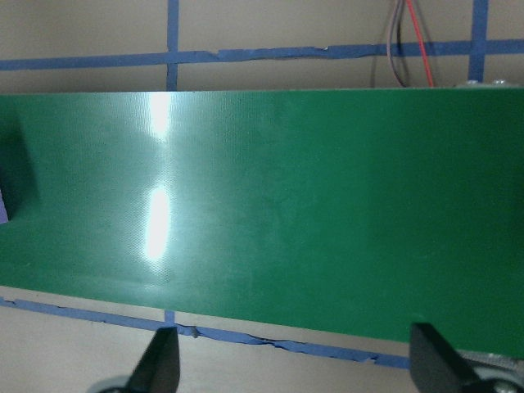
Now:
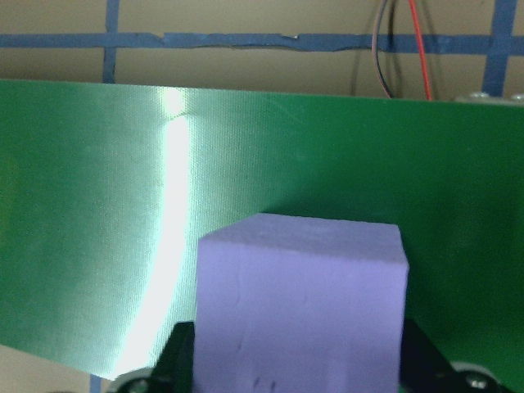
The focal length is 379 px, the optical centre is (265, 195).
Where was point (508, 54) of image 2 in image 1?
[484, 53]
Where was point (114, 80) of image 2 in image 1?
[176, 90]
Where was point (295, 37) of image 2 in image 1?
[326, 48]
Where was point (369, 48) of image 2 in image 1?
[383, 54]
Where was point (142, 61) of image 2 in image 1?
[200, 73]
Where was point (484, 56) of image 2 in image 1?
[467, 56]
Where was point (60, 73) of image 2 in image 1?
[129, 86]
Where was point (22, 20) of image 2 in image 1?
[91, 44]
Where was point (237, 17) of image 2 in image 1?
[278, 35]
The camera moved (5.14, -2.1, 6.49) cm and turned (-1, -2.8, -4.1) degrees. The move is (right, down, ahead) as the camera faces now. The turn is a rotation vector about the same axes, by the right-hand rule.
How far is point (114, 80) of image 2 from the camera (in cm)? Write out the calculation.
Same point in image 1: (176, 90)
Lens distortion: small
Without the rotation = (176, 90) rotated by (1, 2.8, 4.1) degrees = (203, 78)
Disparity in x = 203 - 114 = 89 px
Pixels from centre = 203 - 265 = -62 px
Depth = (focal length * move right - pixels from centre * move ahead) / disparity = (379 * 5.14 - (-62) * 6.49) / 89 = (1948.06 - (-402.38)) / 89 = 2350.44 / 89 = 26.4 cm
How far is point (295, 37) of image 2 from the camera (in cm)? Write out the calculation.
Same point in image 1: (326, 48)
Lens distortion: small
Without the rotation = (326, 48) rotated by (1, 2.8, 4.1) degrees = (356, 44)
Disparity in x = 356 - 295 = 61 px
Pixels from centre = 356 - 265 = 91 px
Depth = (focal length * move right - pixels from centre * move ahead) / disparity = (379 * 5.14 - 91 * 6.49) / 61 = (1948.06 - 590.59) / 61 = 1357.47 / 61 = 22.3 cm
